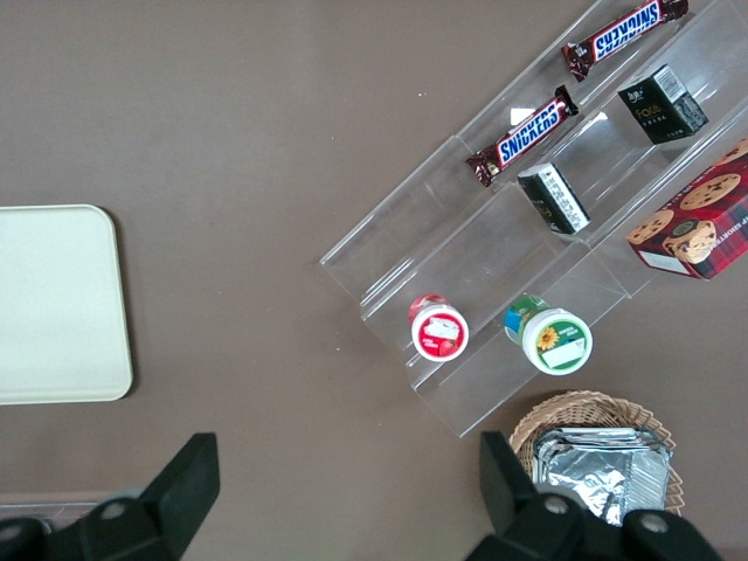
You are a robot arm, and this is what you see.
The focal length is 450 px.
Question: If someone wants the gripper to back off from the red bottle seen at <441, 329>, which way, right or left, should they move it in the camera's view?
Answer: left

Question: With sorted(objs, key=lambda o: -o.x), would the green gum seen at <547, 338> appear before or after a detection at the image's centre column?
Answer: before

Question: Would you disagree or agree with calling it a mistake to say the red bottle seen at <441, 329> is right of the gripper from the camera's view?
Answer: disagree

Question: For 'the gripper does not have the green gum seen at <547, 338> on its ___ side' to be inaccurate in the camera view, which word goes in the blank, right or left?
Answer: right

